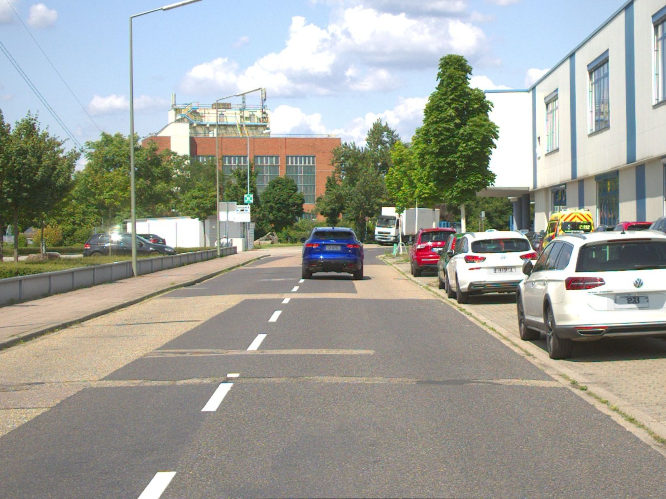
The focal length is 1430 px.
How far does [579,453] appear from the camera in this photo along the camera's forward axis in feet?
32.2

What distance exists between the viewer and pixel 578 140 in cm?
7665

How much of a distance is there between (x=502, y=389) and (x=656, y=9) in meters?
44.0

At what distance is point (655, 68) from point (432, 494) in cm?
4905

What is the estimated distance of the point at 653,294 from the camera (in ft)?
53.1

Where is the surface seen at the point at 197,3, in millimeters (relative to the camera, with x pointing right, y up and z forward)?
(-4352, 7887, 45932)

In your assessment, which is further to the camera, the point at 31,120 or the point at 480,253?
the point at 31,120

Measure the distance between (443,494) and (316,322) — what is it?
1492 cm

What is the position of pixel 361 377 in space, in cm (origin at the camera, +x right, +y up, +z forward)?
(29, -130, 1455)

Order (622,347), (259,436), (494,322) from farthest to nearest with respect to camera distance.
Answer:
(494,322)
(622,347)
(259,436)

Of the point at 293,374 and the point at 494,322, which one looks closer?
the point at 293,374

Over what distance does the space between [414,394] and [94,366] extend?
4.49 m

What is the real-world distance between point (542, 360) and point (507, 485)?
8.74 metres

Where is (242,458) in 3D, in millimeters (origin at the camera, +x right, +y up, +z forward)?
(-597, -1375, 9454)

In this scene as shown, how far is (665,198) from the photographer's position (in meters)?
55.2

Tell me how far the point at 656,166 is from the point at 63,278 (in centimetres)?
3045

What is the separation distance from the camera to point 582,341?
16.8 meters

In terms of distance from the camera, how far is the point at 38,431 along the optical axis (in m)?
10.9

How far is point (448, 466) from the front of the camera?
29.8 feet

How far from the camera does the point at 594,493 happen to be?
8.38 meters

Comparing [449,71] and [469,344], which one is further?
[449,71]

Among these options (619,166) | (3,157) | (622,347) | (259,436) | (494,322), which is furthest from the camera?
(619,166)

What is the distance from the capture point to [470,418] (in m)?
11.5
